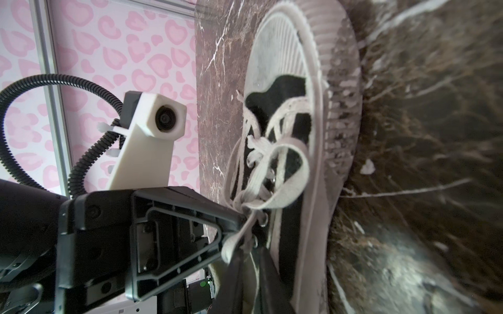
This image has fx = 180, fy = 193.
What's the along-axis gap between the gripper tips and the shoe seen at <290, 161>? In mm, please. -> 16
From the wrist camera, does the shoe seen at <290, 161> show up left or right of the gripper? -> right
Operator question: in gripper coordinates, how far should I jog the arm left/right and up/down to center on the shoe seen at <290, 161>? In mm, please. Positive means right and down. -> 21, -46
